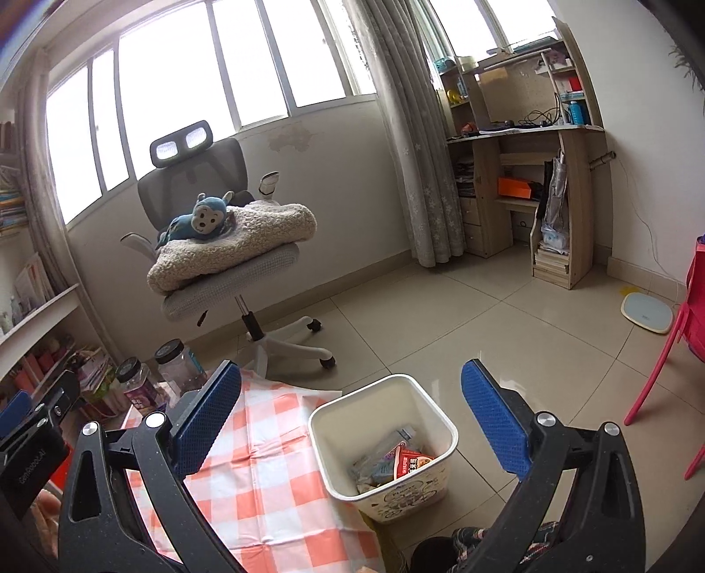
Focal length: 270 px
camera depth of the spot at (386, 408) (cm) = 54.0
the spot at (543, 97) depth from viewpoint (cm) = 89.4
the spot at (458, 388) camera range (cm) = 76.1
camera-to-spot at (284, 466) distance (cm) = 39.1
line length the spot at (501, 495) to the spot at (428, 164) (cm) = 141.4
depth to the spot at (501, 495) (cm) = 41.1
